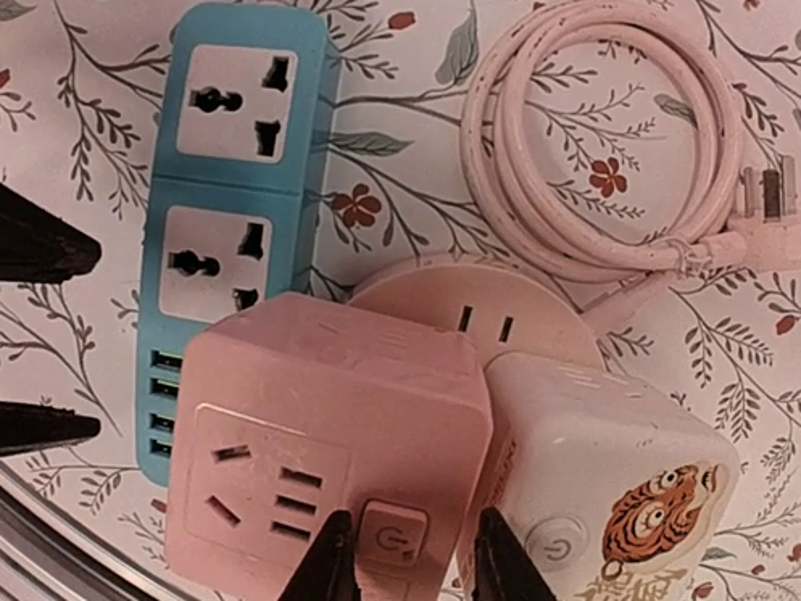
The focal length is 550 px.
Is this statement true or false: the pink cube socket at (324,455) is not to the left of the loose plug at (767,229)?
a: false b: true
a
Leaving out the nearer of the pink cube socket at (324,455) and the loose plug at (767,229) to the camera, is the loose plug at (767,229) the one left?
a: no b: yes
b
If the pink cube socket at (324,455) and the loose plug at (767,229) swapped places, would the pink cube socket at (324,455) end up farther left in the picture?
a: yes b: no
b
